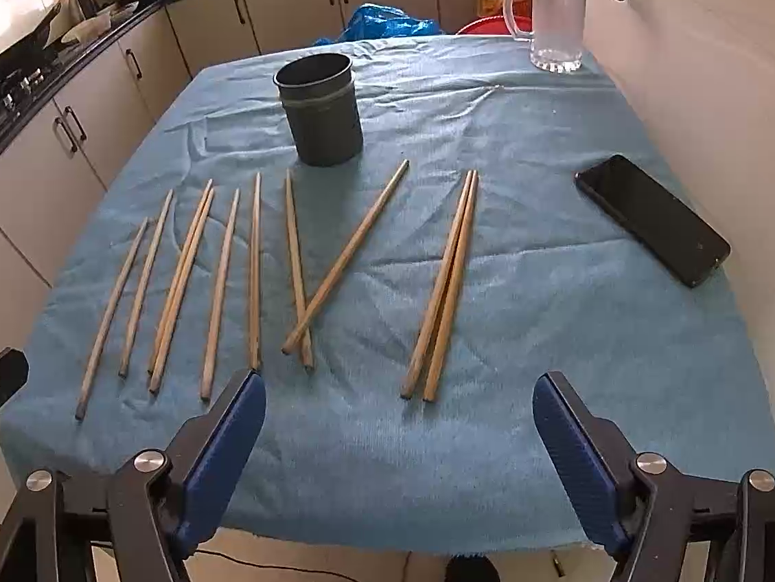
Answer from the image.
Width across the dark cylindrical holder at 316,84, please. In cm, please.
7.1 cm
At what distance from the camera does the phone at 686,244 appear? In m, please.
0.314 m
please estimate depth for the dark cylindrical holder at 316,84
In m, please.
0.364 m
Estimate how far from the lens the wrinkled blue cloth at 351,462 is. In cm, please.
24.3 cm
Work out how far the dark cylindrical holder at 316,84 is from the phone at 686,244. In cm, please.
37.0 cm
